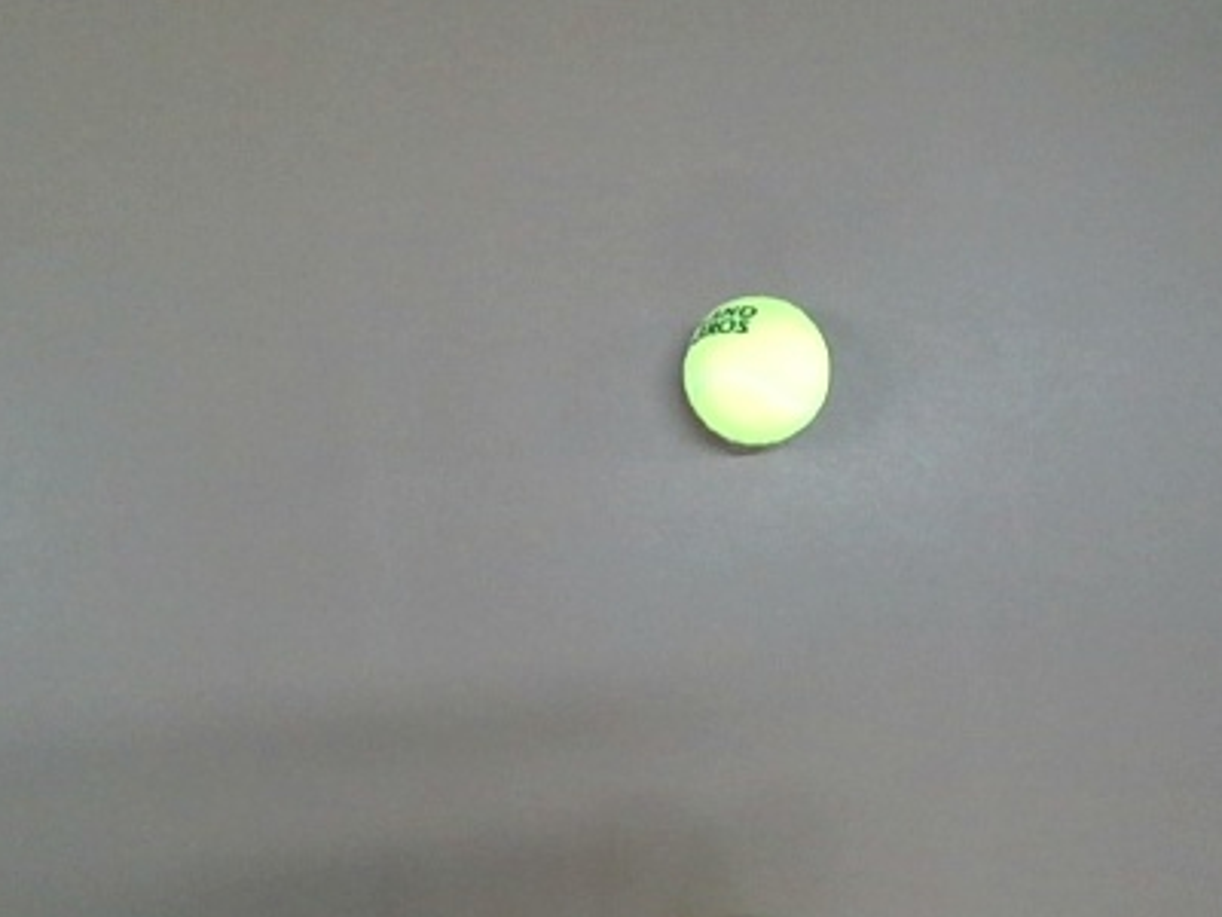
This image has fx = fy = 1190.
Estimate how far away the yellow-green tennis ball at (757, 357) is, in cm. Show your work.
Actual span ≈ 6.5 cm
Edges: (757, 298), (757, 444)
Span in the image = 444 - 298 = 146 px
Depth = focal length · actual span / span in the image = 1190 · 6.5 / 146 = 53.0 cm
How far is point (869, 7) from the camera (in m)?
0.57
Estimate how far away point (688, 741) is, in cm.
58.2
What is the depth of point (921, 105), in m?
0.57
